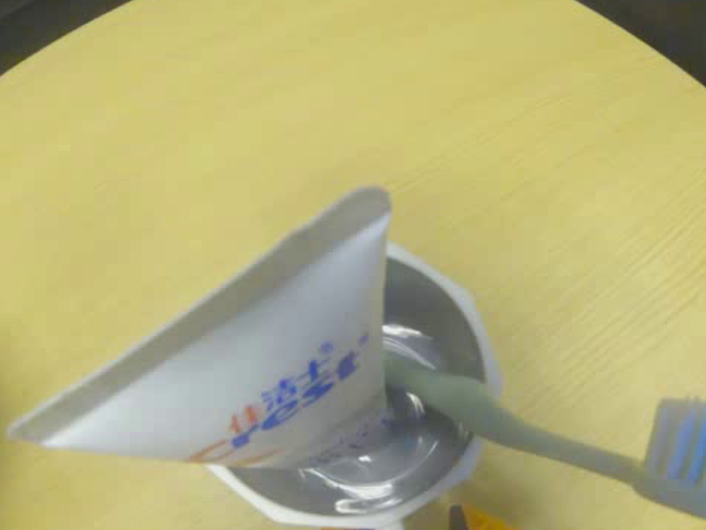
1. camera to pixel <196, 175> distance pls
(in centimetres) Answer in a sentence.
The depth of pixel <196, 175> is 26.6 centimetres.
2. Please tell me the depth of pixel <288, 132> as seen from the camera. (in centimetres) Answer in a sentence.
Measured from the camera, pixel <288, 132> is 27.2 centimetres away.
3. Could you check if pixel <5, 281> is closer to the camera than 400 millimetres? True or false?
True
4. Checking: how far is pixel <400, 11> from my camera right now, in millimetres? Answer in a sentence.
Relative to the camera, pixel <400, 11> sits at a depth of 324 millimetres.
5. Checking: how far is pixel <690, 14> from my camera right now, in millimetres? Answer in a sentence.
From where the picture was taken, pixel <690, 14> is about 283 millimetres away.
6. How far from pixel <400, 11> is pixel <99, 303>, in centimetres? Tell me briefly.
Straight-line distance, pixel <99, 303> to pixel <400, 11>: 31.2 centimetres.
